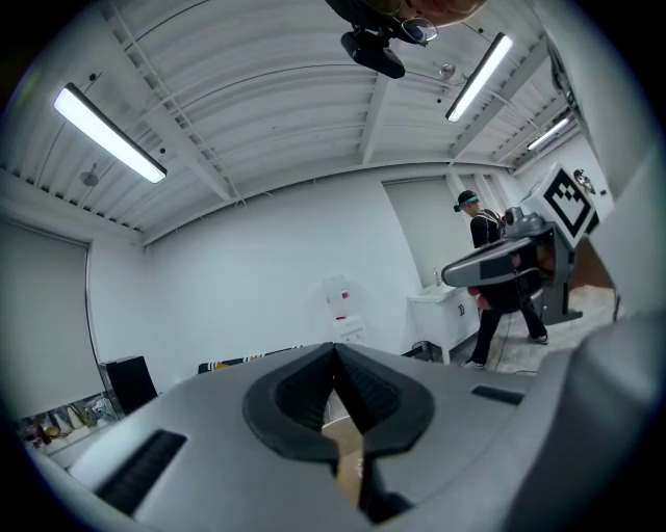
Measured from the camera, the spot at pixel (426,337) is 174.0 cm away.
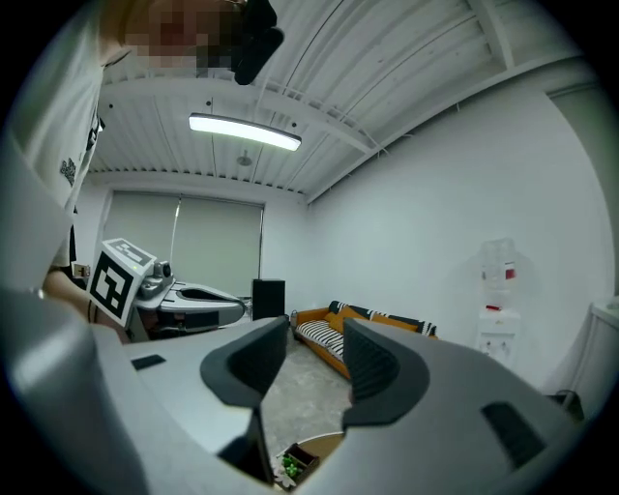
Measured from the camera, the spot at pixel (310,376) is 133.1 cm away.
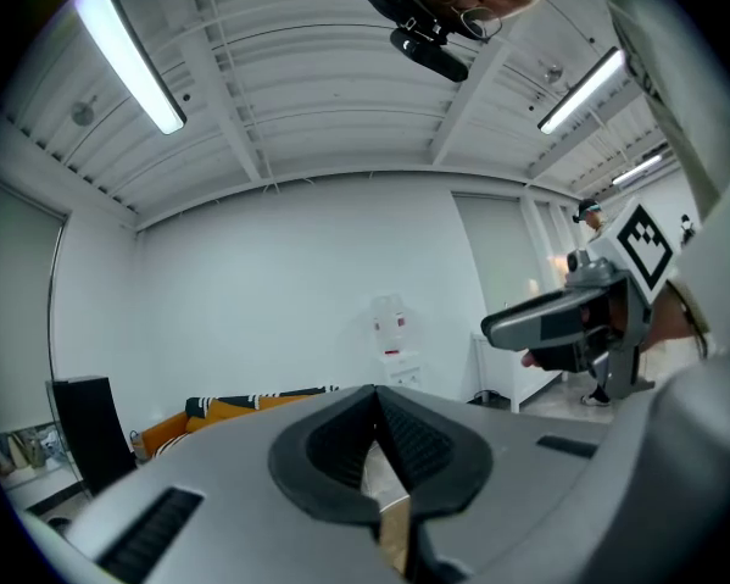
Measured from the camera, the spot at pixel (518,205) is 241.3 cm away.
